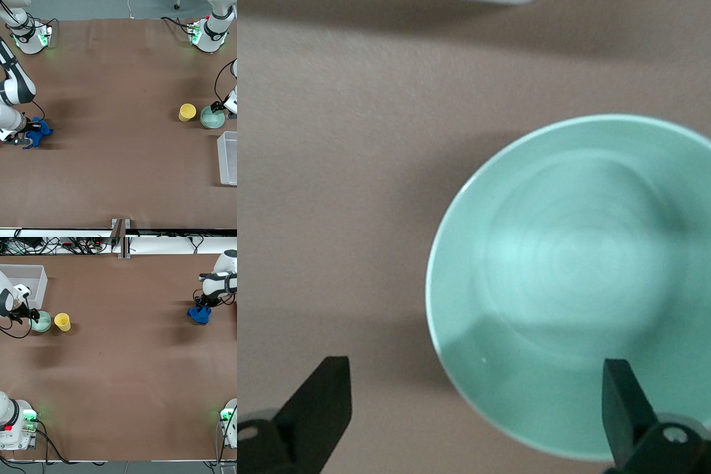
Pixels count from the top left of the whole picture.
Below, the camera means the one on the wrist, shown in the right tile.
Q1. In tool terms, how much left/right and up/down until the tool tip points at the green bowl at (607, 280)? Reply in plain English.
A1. 5.3 centimetres to the right and 2.9 centimetres up to line up with the green bowl at (607, 280).

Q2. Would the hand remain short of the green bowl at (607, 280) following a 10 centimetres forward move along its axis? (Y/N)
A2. N.

